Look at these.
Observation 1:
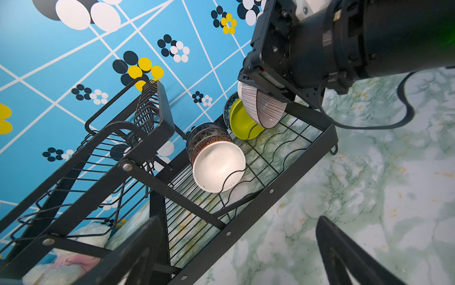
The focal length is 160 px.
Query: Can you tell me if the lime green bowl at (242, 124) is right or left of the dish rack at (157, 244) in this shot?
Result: right
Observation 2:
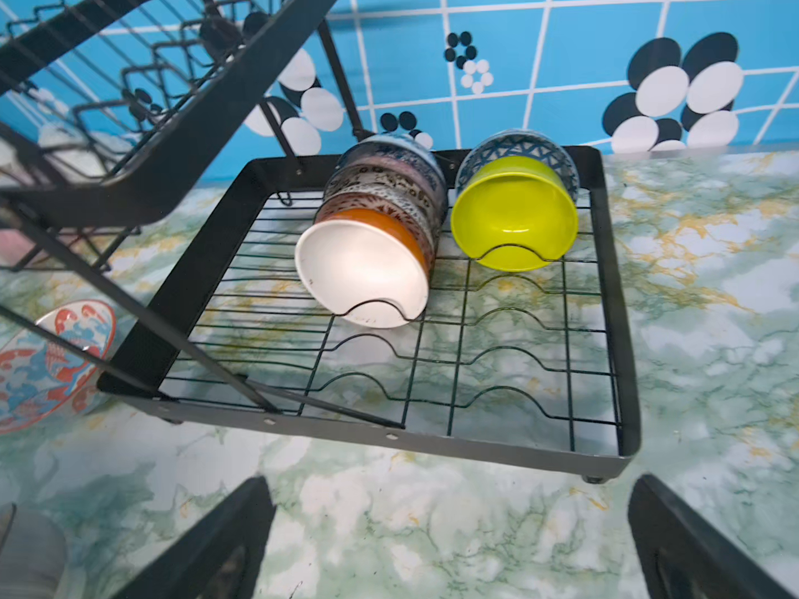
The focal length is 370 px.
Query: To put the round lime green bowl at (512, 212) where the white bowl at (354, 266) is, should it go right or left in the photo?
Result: left
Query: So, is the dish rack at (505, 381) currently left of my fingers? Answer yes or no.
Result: no
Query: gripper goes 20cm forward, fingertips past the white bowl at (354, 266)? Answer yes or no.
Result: no
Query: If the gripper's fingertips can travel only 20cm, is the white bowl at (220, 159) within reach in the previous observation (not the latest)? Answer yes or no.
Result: no
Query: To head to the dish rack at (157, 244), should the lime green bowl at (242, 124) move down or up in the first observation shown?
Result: down
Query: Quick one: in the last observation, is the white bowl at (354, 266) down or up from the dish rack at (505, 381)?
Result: up
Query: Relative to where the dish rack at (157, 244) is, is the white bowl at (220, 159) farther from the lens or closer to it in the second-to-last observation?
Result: farther
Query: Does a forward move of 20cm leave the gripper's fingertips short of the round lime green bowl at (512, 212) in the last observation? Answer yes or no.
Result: yes
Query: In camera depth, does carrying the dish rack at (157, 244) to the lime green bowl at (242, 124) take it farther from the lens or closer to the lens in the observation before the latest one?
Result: farther
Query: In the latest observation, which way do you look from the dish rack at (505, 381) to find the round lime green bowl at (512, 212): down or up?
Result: up
